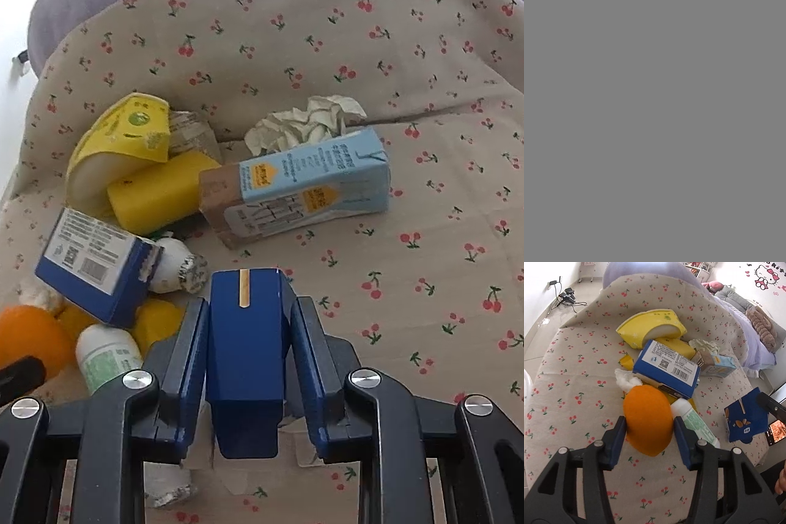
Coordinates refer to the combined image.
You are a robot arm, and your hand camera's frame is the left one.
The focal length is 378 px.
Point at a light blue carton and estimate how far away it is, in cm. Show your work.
Position in the image: (297, 185)
Edge pixels: (204, 215), (388, 165)
Span in pixels = √((388 − 204)² + (215 − 165)²) = 191 px
Actual span ≈ 11.6 cm
Depth = focal length × actual span / span in pixels = 378 × 11.6 / 191 = 23.0 cm
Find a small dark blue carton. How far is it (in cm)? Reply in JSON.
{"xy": [245, 345], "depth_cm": 10.1}
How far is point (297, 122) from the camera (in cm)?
27.4
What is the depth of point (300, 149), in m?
0.232
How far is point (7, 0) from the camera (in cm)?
109.4
